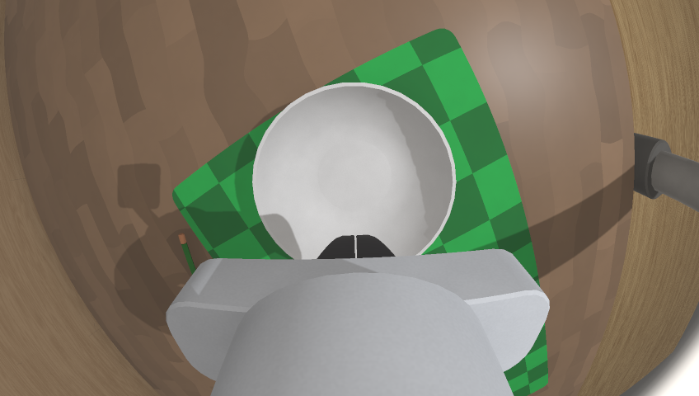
Looking through the camera, the pencil seen at <187, 252> is about 12in away.
Out of the bowl seen at <354, 172> and pixel <646, 246>, the one further from the camera is pixel <646, 246>.
Of the pair pixel <563, 89> and pixel <98, 247>, the one farther out is pixel <98, 247>.
The camera's distance to pixel <635, 161> comes out to 10in.
Pixel <73, 108> sits 10in from the camera.
